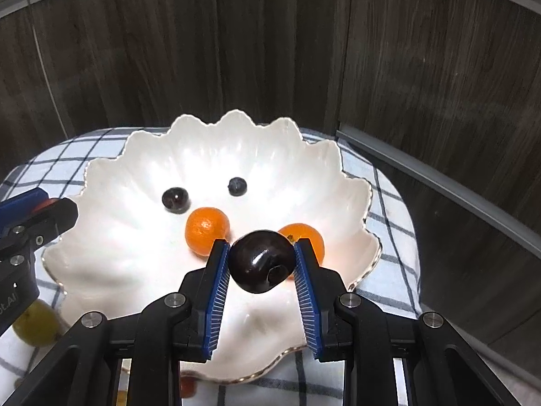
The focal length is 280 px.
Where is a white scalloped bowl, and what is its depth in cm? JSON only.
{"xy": [126, 255], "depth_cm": 24.7}
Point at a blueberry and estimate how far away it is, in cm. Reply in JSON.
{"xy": [238, 186], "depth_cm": 30.6}
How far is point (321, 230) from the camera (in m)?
0.25
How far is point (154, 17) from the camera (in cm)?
54.2
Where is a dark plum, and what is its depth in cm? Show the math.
Position in the image: (261, 261)
Endpoints: (233, 278), (289, 241)
Size in the image = sqrt((289 - 233)^2 + (278 - 241)^2) = 67 px
Real size ≈ 2.7 cm
Depth = focal length * real size / size in the image = 280 * 2.7 / 67 = 11.3 cm
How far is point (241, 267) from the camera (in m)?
0.11
